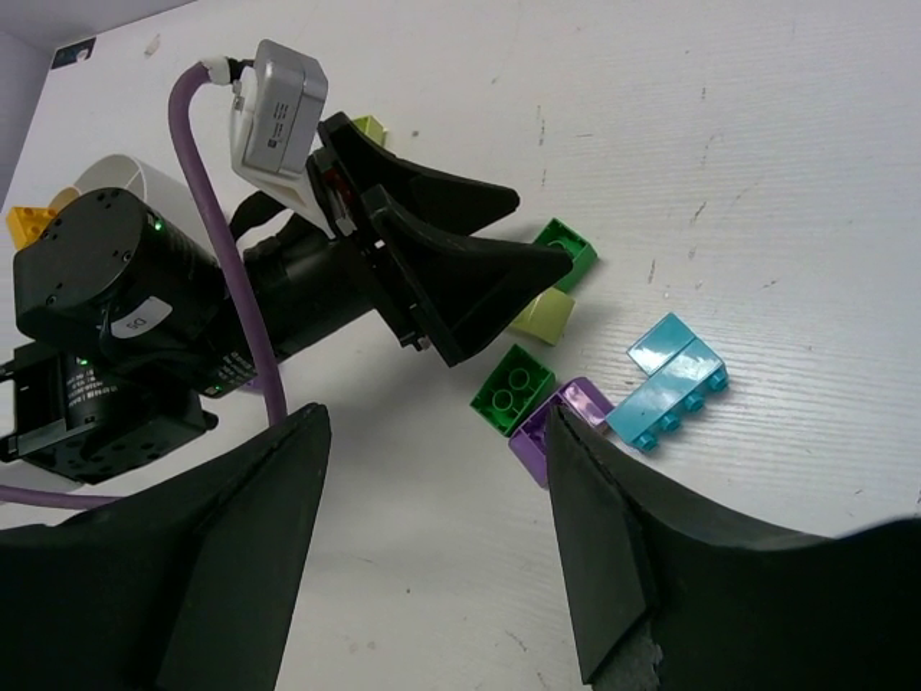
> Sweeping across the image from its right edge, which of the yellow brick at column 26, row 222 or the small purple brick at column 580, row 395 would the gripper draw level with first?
The small purple brick.
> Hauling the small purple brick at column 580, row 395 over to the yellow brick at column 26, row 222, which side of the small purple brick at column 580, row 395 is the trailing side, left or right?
Right.
